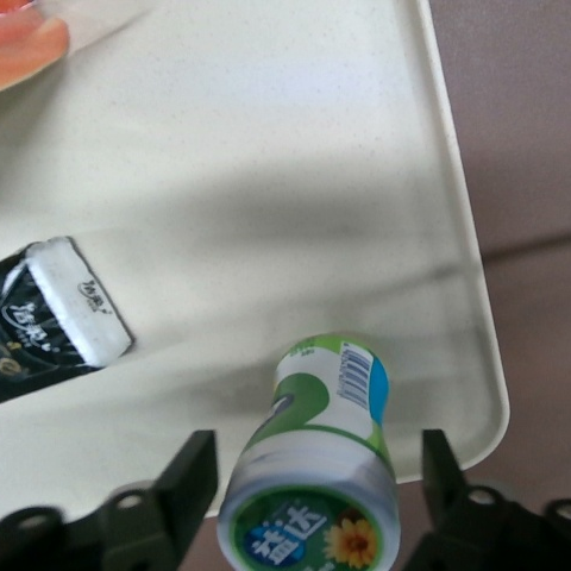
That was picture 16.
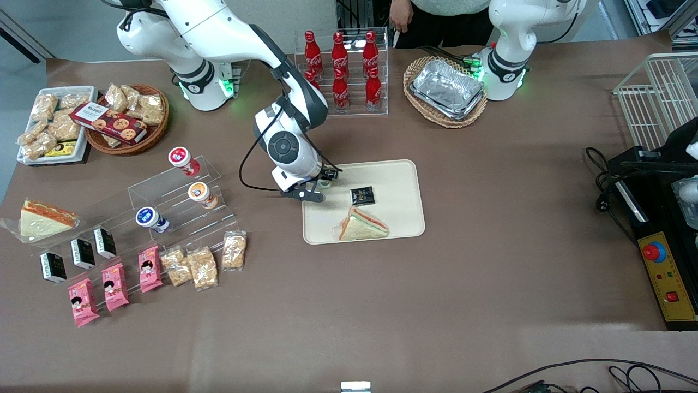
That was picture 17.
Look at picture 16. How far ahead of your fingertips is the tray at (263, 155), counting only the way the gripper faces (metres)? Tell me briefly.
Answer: Around 0.030 m to go.
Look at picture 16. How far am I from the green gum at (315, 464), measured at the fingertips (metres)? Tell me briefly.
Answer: 0.030 m.
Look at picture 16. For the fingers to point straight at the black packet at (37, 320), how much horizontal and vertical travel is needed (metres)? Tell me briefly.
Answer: The move is 0.112 m left and 0.037 m up.
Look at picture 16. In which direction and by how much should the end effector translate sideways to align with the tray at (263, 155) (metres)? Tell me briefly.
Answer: Estimate: 0.023 m left.
